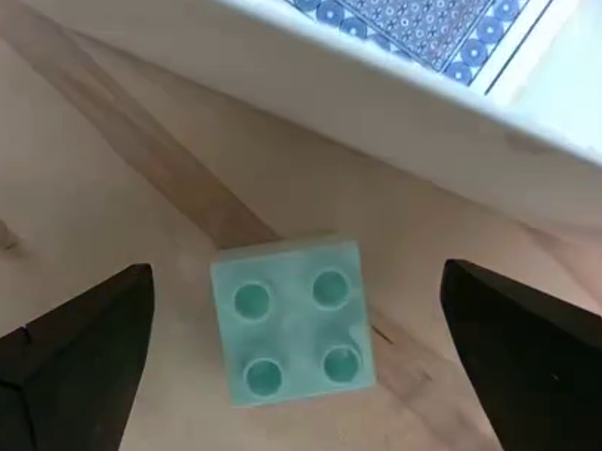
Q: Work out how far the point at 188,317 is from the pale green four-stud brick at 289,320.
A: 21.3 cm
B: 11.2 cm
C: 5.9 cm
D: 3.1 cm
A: D: 3.1 cm
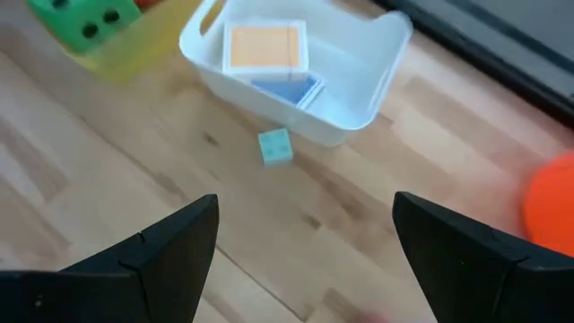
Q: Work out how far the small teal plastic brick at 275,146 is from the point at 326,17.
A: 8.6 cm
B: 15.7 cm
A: B: 15.7 cm
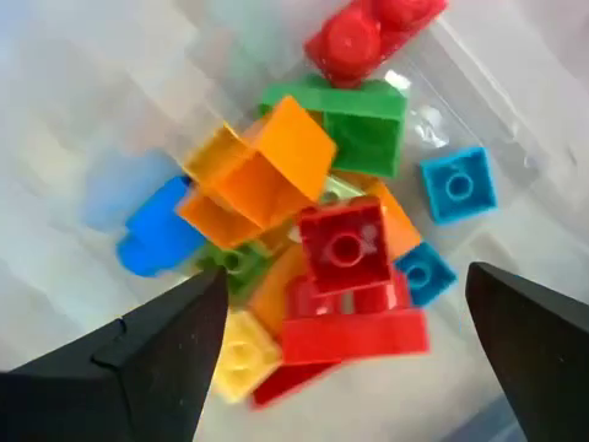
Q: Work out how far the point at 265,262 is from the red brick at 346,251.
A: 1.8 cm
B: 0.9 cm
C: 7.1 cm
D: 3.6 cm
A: C: 7.1 cm
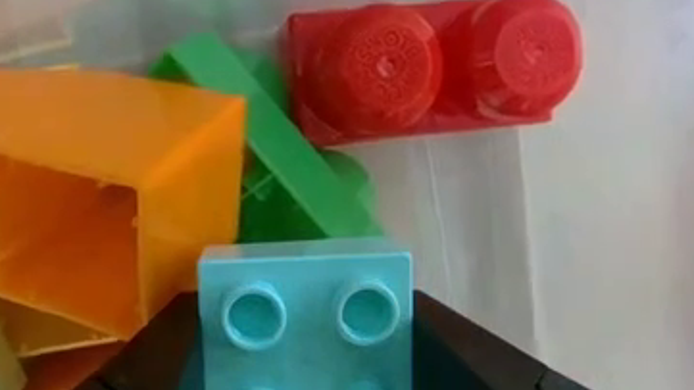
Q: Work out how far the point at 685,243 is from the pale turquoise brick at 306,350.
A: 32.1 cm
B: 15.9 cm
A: B: 15.9 cm
